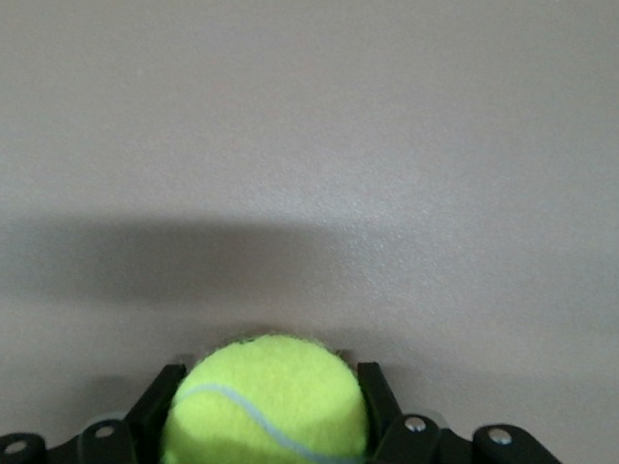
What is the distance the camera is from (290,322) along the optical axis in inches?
6.30

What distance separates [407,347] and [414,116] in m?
0.09

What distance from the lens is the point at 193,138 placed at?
6.34 inches

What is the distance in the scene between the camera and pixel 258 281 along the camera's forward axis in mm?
160

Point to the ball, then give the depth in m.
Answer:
(267, 424), 0.120 m

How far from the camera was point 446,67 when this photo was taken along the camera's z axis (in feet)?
0.55

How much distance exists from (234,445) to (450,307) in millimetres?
91

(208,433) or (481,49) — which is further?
(481,49)

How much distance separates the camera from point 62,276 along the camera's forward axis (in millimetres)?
155

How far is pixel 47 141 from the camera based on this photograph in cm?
15.7

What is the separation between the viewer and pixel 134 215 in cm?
15.8

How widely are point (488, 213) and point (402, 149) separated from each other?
4.0 cm

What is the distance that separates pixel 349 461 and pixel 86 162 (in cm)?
13.2

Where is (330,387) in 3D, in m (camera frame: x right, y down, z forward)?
(0.006, 0.046, 0.132)

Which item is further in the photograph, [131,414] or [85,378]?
[85,378]

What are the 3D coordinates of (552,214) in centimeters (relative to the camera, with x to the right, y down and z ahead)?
(9.2, -0.7, 16.9)

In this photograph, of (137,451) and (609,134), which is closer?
(137,451)

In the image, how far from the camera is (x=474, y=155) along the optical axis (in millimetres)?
168
